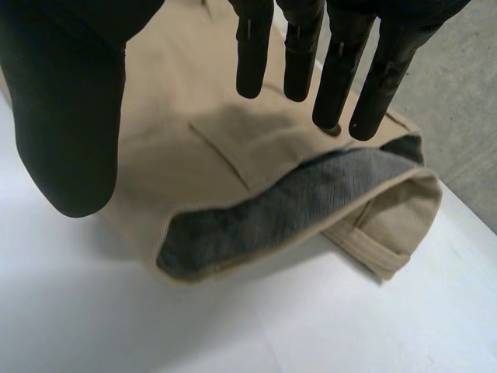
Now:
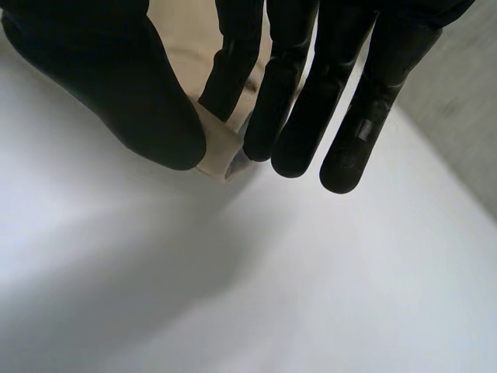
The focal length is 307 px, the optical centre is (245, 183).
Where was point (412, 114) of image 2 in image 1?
out of view
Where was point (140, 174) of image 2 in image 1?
[156, 341]
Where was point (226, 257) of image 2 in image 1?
out of view
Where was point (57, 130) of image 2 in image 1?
[46, 252]
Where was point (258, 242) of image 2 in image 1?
out of view
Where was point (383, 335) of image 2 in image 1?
out of view
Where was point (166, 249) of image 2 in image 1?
out of view
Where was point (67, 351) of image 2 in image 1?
out of view
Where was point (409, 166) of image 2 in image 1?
out of view
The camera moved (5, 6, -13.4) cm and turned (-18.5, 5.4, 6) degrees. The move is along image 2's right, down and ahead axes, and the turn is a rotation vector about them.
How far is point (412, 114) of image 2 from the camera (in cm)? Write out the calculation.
Same point in image 1: out of view, so can't triangulate
Estimated depth: about 64.1 cm
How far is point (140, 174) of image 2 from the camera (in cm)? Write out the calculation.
Same point in image 1: (156, 341)
Lens distortion: small
Without the rotation = (156, 341) rotated by (18.5, -5.4, -6) degrees = (146, 242)
Disparity in y = 242 - 174 = 68 px
Pixels from centre = 242 - 183 = 59 px
Depth = (focal length * move down - pixels from centre * move ahead) / disparity = (307 * 6 - 59 * (-13.4)) / 68 = (1842 - (-790.6)) / 68 = 2632.6 / 68 = 38.7 cm
